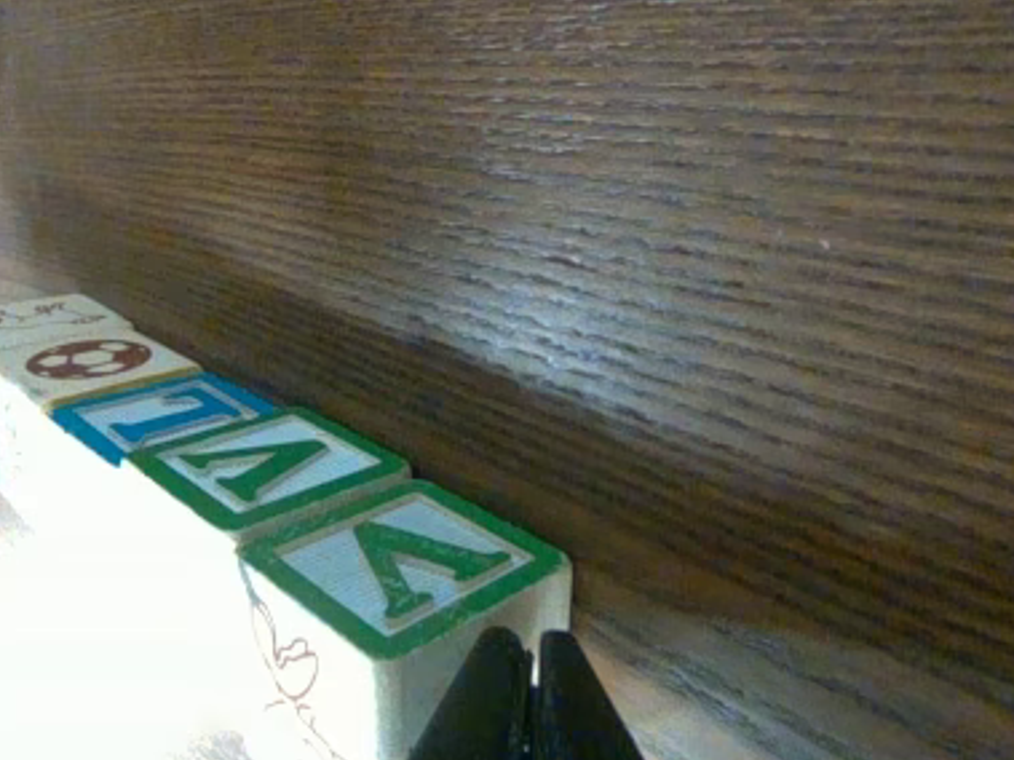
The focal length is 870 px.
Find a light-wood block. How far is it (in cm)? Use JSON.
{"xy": [383, 582], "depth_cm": 9.7}
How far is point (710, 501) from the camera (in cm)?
8.9
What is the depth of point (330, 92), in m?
0.119
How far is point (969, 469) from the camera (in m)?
0.071
